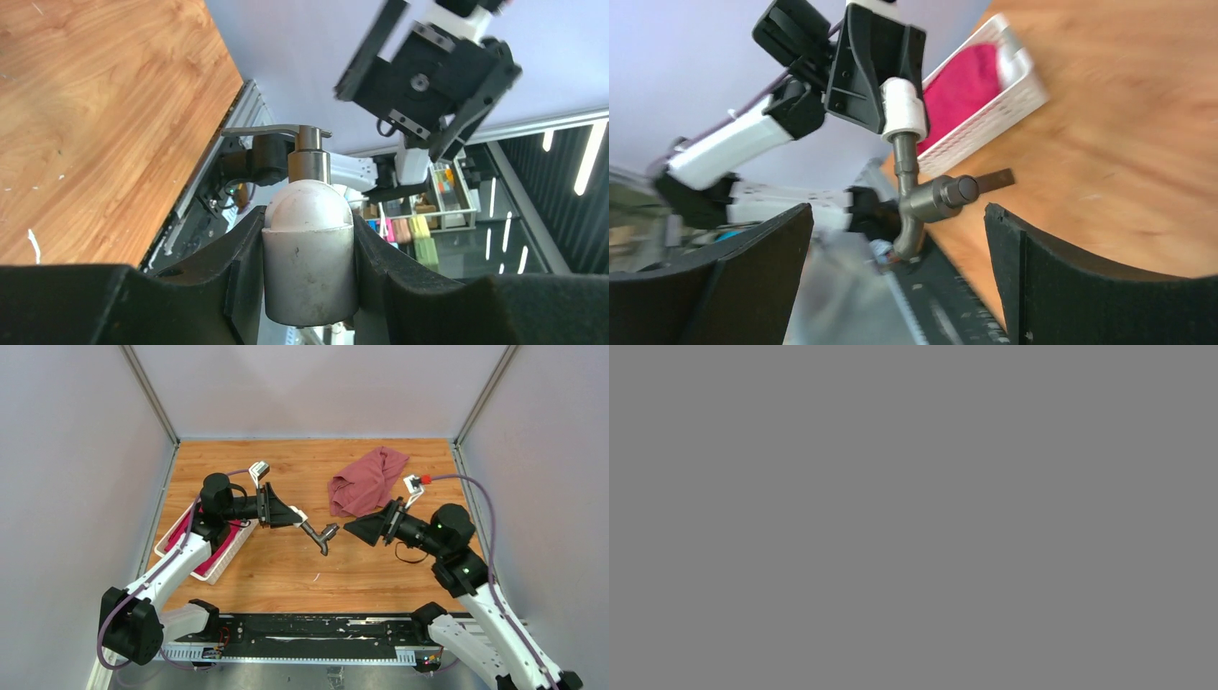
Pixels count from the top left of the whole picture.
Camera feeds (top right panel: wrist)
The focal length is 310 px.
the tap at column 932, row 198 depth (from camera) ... 20.5 cm
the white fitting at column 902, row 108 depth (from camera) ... 24.8 cm
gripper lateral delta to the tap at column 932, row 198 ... 2.0 cm right
